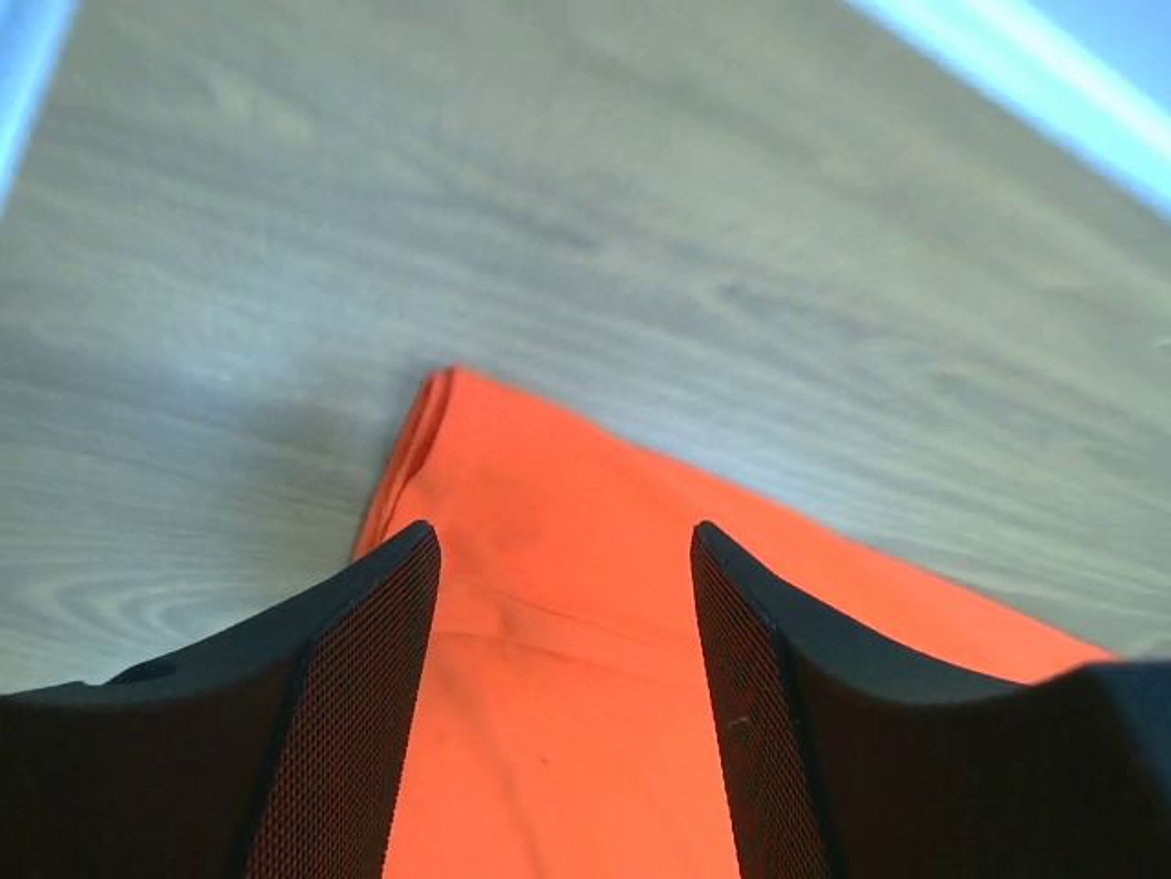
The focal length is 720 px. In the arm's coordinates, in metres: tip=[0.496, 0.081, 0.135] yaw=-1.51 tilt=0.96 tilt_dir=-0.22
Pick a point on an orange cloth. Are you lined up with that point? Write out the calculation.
Orange cloth: at (562, 759)
Where the gripper would land if lowered straight down: (461, 500)
Offset right in the picture ~ 0.041 m
Offset up in the picture ~ -0.101 m
Picture right, in the arm's axes = (cos(yaw), sin(yaw)) = (cos(-1.51), sin(-1.51)) = (0.061, -0.998)
Picture up, in the arm's axes = (-sin(yaw), cos(yaw)) = (0.998, 0.061)
Move = offset right * picture right + offset up * picture up = 0.041 * (0.061, -0.998) + (-0.101) * (0.998, 0.061) = (-0.098, -0.047) m
Goal = tip + move = (0.496, 0.081) + (-0.098, -0.047) = (0.398, 0.034) m
Length of the move = sqrt((-0.098)**2 + (-0.047)**2) = 0.109 m
Lined up (within 0.02 m)? 0.109 >= 0.02, so no
